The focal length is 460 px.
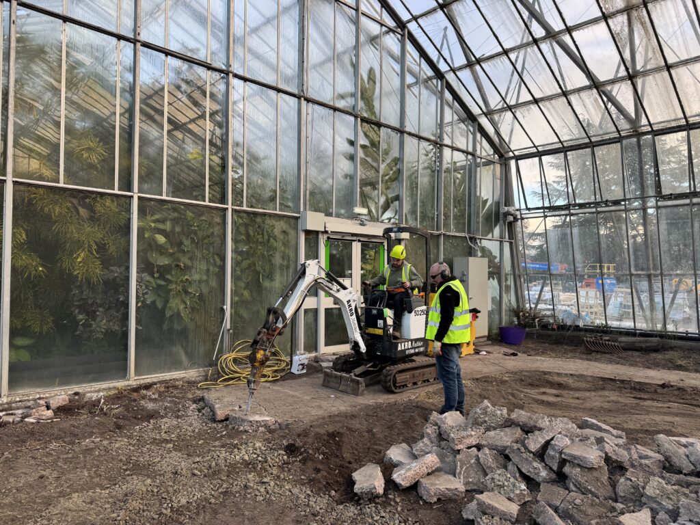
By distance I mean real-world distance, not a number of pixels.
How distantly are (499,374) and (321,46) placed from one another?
24.2 ft

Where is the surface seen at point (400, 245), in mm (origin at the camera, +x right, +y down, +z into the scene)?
(727, -242, 6676)

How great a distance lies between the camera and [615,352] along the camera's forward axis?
425 inches

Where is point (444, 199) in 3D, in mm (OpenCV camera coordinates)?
(2544, -1681, 12391)

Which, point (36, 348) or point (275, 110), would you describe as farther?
point (275, 110)

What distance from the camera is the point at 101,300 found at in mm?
6422

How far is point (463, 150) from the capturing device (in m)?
12.9

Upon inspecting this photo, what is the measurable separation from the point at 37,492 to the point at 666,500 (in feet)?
15.7

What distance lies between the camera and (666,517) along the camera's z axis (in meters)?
3.15

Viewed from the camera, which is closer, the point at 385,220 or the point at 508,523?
the point at 508,523

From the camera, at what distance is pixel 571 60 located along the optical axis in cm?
1066

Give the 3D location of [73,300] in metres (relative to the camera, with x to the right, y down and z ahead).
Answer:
(-3.71, 0.51, 6.18)

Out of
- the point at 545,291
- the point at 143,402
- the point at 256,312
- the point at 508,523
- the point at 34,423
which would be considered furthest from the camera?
the point at 545,291

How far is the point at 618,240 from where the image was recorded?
1205 cm

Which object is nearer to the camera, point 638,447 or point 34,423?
point 638,447

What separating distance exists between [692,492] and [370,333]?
4.25 m

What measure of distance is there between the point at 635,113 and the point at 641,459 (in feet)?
33.2

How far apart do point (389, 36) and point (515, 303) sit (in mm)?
8416

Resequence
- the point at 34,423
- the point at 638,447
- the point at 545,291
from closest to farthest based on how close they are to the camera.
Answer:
the point at 638,447, the point at 34,423, the point at 545,291

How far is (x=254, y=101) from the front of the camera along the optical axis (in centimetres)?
837

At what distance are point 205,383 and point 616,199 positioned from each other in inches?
435

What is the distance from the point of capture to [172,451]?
15.1 feet

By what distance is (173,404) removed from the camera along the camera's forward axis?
6.16m
